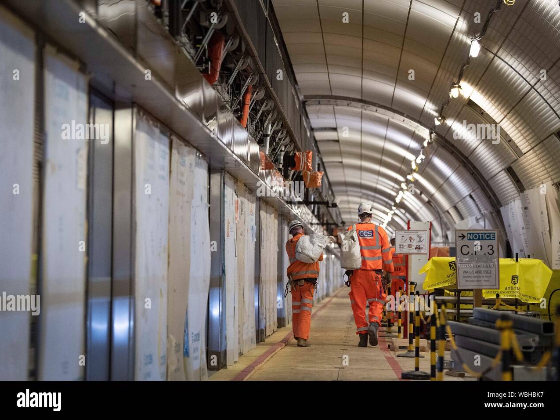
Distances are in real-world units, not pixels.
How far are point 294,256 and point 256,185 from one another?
140 centimetres

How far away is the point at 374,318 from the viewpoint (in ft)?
35.9

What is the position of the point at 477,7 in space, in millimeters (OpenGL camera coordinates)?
(3207, 3289, -11007)

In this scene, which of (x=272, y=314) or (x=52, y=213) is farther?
(x=272, y=314)

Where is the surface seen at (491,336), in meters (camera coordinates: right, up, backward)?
(1.96, -1.18, -6.29)

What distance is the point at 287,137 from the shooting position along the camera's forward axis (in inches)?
623

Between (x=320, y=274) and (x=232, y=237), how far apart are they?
21.4 metres

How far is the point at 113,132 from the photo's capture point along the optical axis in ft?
17.2

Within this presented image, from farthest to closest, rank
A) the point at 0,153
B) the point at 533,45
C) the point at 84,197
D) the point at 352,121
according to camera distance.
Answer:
the point at 352,121, the point at 533,45, the point at 84,197, the point at 0,153

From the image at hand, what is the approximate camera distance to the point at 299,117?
710 inches

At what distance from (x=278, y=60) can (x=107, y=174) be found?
8.46 meters

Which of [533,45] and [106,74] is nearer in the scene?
[106,74]

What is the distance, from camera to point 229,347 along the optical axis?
8742mm

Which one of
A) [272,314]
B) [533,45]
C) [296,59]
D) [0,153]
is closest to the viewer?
[0,153]

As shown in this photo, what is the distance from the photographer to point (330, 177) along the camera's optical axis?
120 feet

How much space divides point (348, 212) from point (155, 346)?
50.7m

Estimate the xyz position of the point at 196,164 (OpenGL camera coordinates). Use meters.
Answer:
(-0.90, 0.49, -7.38)

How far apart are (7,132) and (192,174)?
10.8 ft

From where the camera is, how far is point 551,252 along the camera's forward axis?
1454 centimetres

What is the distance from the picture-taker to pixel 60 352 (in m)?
4.26

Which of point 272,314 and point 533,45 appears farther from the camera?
point 272,314

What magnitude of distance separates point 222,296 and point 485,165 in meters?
12.4

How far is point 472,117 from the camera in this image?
16373mm
